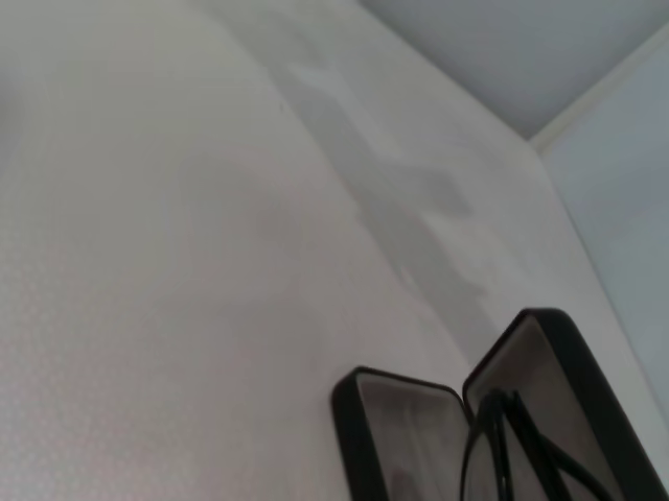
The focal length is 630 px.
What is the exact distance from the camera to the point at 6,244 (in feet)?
0.511
